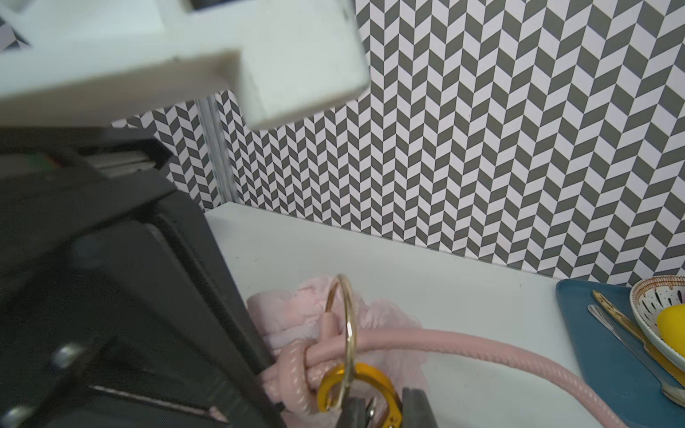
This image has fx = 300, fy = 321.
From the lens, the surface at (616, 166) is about 377 mm away.
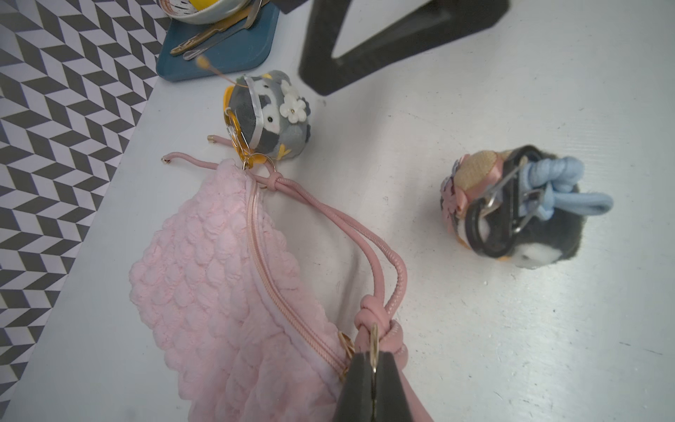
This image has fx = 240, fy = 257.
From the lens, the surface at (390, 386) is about 70 mm away.
